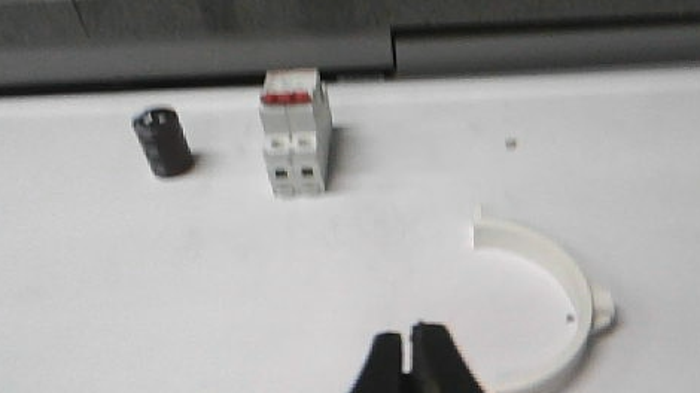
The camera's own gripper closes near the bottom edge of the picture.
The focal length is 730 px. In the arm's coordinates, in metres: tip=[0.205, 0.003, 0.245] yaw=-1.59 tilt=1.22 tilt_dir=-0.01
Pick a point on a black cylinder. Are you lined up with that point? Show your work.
Black cylinder: at (160, 131)
Where the gripper would land if lowered vertically: below the image
Error right in the image ~ -0.178 m
Error up in the image ~ 0.331 m
Image right, in the arm's axes = (cos(yaw), sin(yaw)) = (cos(-1.59), sin(-1.59)) = (-0.019, -1.000)
Image up, in the arm's axes = (-sin(yaw), cos(yaw)) = (1.000, -0.019)
Move = error right * image right + error up * image up = -0.178 * (-0.019, -1.000) + 0.331 * (1.000, -0.019) = (0.334, 0.172) m
New position = tip + move = (0.205, 0.003) + (0.334, 0.172) = (0.539, 0.175) m
Distance to move = sqrt(0.334**2 + 0.172**2) = 0.376 m
Lined up (within 0.02 m)? 0.376 >= 0.02, so no
